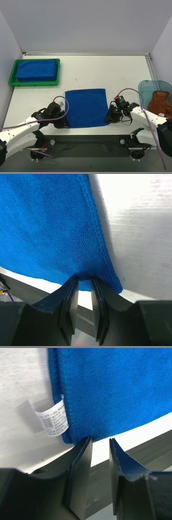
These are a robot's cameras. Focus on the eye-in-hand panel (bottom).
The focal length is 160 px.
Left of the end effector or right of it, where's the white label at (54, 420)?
My answer: left.
